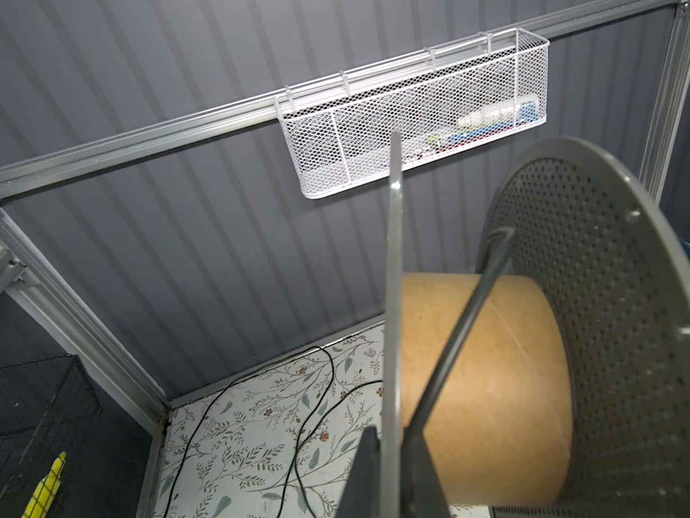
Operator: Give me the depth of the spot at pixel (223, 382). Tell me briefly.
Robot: Around 78.3 cm.
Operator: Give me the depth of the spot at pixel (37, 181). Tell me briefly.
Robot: Around 52.5 cm.
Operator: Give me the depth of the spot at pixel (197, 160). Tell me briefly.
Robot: Around 57.4 cm.
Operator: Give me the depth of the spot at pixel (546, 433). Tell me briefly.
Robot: Around 10.1 cm.
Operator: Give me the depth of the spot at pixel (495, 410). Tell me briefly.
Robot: Around 10.3 cm.
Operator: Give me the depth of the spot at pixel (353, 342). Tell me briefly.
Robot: Around 75.3 cm.
